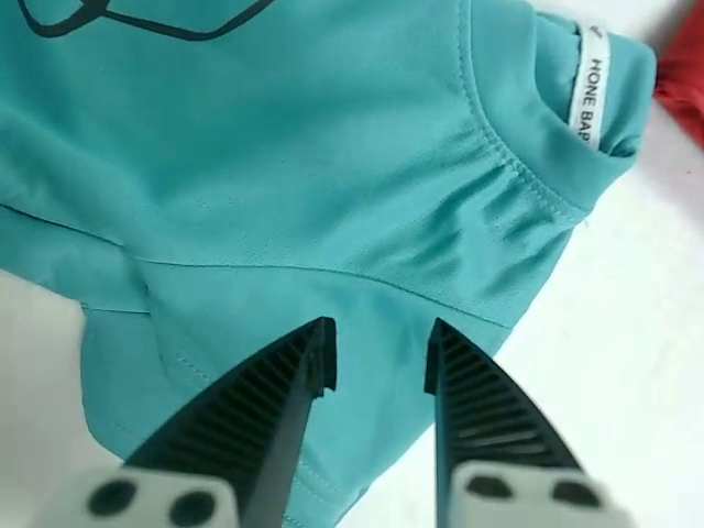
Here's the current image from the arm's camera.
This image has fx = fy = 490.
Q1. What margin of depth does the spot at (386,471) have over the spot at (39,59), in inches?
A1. 1.4

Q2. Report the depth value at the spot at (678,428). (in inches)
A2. 8.1

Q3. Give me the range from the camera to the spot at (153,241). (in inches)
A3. 6.9

